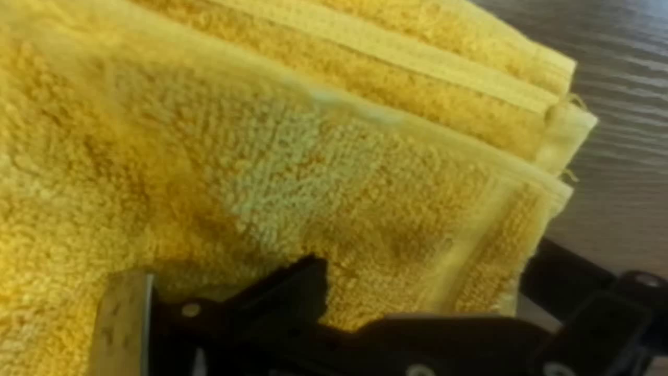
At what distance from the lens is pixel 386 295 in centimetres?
13.8

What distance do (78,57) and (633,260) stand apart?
206mm

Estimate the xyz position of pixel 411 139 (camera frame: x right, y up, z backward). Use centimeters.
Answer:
(2.4, 1.5, -11.9)

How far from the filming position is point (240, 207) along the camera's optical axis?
11.7 centimetres

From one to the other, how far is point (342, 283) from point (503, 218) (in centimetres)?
6.0

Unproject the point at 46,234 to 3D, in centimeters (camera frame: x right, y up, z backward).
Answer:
(-8.1, -1.3, -10.8)

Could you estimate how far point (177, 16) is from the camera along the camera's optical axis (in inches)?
3.88

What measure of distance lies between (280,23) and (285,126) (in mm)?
28

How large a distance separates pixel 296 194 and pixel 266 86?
0.111ft

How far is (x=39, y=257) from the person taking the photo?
0.109 m

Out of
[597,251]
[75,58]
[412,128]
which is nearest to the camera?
[75,58]

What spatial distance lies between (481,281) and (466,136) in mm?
55

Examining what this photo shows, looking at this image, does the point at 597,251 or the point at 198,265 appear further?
the point at 597,251

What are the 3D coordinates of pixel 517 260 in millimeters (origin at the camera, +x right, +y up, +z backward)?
(65, -25, -136)

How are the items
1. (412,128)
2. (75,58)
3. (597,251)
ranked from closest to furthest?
(75,58), (412,128), (597,251)

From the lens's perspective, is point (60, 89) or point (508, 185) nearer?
point (60, 89)

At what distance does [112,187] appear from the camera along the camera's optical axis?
0.110 metres

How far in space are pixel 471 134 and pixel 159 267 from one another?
10.7cm

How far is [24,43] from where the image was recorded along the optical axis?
0.305 ft

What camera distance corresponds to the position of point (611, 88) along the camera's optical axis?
12.8 cm

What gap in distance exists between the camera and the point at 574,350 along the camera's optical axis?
0.074 metres

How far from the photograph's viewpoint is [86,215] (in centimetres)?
11.0

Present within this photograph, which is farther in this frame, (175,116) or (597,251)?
(597,251)
